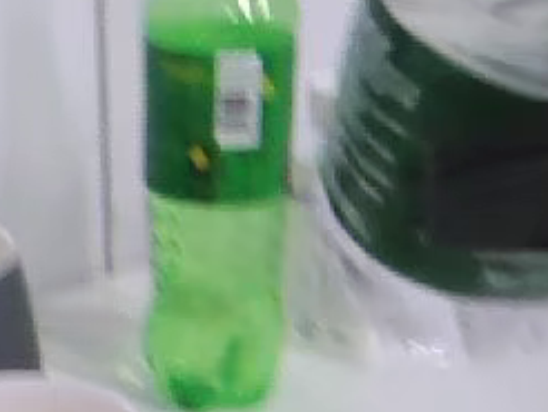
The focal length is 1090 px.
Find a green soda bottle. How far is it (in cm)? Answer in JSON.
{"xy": [221, 12], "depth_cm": 39.1}
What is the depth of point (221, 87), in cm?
39.9
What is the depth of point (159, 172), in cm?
42.6
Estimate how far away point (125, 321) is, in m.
0.556
